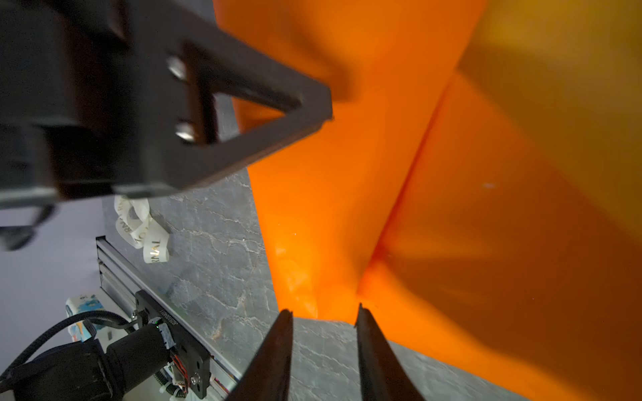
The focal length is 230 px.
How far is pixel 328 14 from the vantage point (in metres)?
0.11

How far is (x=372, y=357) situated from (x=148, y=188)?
3.62 inches

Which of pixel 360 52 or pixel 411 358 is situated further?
pixel 411 358

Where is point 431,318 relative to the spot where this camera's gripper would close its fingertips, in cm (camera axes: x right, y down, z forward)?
(6.5, 1.9, 4.0)

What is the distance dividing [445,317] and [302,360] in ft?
0.45

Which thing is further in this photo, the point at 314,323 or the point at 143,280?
the point at 143,280

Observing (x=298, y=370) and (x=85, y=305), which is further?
(x=85, y=305)

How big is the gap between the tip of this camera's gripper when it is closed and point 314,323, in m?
0.11

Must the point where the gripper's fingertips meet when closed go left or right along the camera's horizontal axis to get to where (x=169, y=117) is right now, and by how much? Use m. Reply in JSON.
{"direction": "left", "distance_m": 0.053}

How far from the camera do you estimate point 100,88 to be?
6.9 centimetres

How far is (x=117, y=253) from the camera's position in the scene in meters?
0.45

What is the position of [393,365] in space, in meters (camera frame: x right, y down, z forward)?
(0.020, 0.046, 0.064)

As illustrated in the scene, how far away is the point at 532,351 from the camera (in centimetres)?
11.2

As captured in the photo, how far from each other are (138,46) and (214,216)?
0.20 m

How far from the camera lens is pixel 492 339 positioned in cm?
12.0

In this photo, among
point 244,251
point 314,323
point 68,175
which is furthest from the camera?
point 244,251

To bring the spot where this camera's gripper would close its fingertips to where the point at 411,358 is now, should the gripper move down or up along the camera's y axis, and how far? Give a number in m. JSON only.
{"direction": "down", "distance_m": 0.051}

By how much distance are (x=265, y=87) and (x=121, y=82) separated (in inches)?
1.93

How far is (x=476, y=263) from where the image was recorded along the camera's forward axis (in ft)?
0.38

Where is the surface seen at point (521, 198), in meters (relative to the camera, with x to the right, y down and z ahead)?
(0.087, 0.002, 0.099)

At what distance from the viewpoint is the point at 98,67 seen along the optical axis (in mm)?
69

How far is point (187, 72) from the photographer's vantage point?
0.08m

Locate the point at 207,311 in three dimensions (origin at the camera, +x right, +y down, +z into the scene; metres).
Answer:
(-0.146, 0.139, 0.282)

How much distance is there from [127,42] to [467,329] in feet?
0.63

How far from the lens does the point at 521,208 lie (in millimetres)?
100

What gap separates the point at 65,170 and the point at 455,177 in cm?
14.2

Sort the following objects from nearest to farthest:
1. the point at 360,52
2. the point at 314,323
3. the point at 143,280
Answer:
1. the point at 360,52
2. the point at 314,323
3. the point at 143,280
